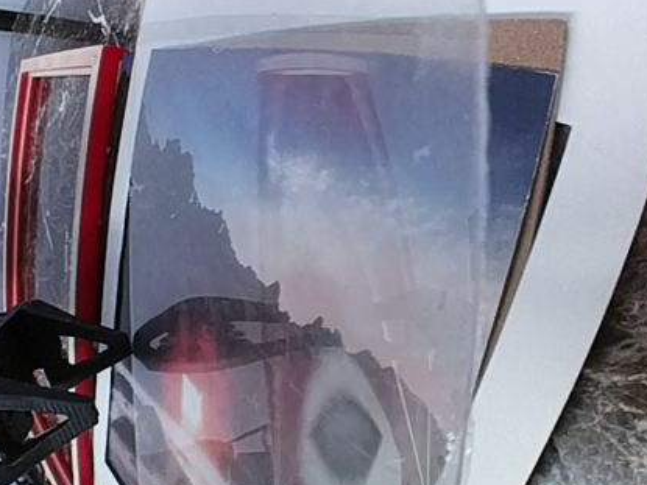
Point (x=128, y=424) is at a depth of 33.9 cm.
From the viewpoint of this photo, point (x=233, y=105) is 23.2 cm away.
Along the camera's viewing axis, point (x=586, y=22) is 12.0 cm out.
